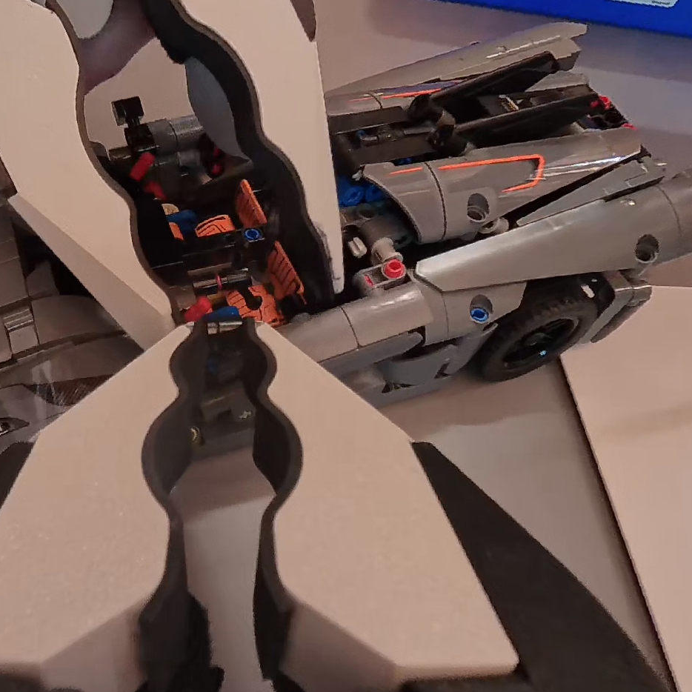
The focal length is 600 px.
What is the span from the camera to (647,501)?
0.744 feet

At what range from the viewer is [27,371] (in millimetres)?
148

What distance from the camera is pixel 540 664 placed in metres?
0.067

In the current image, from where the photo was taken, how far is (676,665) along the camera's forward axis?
0.638ft

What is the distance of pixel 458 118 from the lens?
0.224 meters

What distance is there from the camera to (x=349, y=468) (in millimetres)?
91
